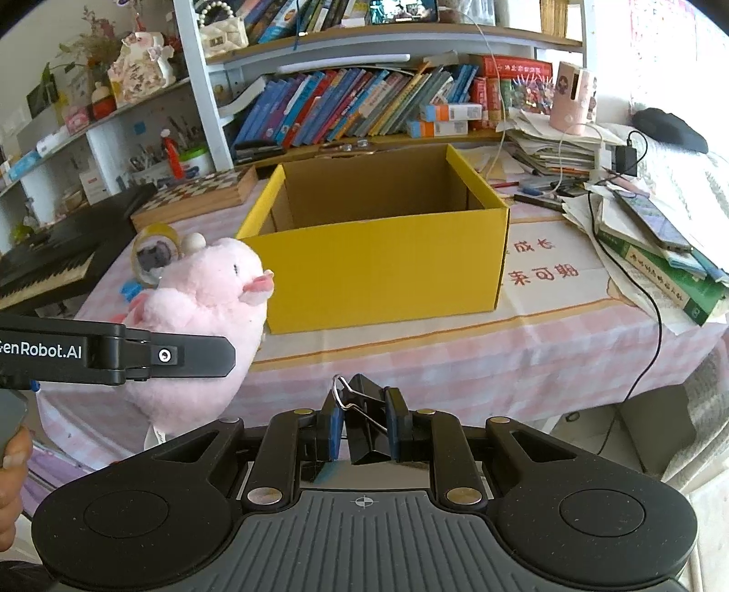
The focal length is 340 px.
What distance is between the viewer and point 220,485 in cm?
6.3

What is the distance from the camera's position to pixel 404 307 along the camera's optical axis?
32.1 cm

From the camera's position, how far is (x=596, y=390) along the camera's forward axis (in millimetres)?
356

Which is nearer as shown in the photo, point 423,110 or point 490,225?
point 490,225

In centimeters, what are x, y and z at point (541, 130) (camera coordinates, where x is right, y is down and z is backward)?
(36.8, -38.7, -56.8)

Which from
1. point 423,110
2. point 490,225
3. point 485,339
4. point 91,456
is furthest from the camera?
point 423,110

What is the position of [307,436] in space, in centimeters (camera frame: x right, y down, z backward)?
(-1.6, 3.3, -8.7)

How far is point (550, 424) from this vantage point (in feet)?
2.034

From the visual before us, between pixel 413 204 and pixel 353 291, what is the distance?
0.224 meters

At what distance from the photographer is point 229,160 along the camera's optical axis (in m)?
0.693

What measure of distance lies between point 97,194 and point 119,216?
0.980 ft

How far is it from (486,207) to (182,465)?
0.311 meters

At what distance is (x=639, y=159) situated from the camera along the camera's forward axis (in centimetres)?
47.9

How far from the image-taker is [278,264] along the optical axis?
0.280 m

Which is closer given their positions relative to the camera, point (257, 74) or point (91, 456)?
point (91, 456)

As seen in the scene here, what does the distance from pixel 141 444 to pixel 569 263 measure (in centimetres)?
64.1

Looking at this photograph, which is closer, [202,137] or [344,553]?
[344,553]

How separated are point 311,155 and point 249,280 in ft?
2.198

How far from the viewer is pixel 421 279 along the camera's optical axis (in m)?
0.299

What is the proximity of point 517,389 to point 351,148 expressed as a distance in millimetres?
544

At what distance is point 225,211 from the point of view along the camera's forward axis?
0.614 meters

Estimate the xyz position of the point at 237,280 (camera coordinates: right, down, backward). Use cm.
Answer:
(-6.1, -1.6, -15.2)

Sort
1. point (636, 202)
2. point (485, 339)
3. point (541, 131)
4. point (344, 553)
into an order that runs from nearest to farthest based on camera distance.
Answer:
point (344, 553) < point (485, 339) < point (636, 202) < point (541, 131)
